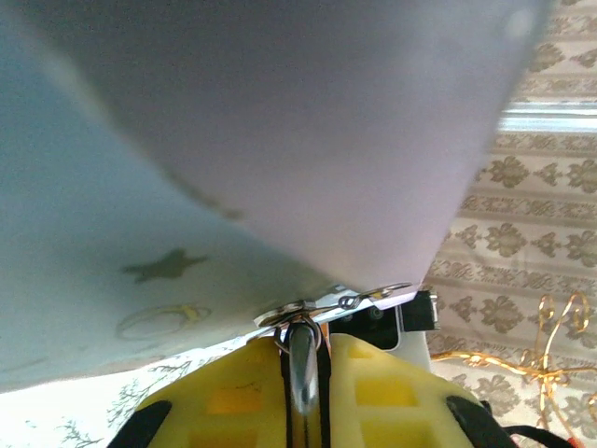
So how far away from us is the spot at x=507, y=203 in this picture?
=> 71.1 centimetres
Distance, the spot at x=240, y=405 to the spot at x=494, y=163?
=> 80.3 centimetres
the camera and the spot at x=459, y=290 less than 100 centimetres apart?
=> Yes
